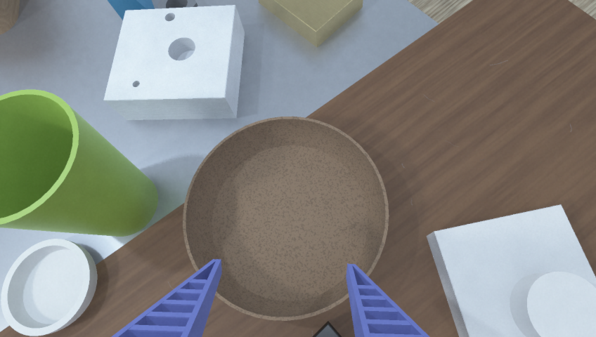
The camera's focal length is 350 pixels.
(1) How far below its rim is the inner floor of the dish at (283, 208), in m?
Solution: 0.03 m
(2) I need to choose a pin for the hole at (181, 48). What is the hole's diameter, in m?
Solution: 0.02 m
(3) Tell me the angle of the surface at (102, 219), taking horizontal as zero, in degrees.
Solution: 84 degrees
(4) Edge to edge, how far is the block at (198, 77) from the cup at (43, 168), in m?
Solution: 0.04 m
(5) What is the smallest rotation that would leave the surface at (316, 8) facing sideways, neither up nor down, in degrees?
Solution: 90 degrees
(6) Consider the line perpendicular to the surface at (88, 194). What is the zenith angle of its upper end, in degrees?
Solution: 84 degrees
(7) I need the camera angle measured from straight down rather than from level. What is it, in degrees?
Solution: 20 degrees
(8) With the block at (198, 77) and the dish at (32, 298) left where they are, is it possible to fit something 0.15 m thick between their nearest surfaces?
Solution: No
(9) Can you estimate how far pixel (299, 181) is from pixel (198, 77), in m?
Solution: 0.11 m
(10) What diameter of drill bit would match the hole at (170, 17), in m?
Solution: 0.01 m
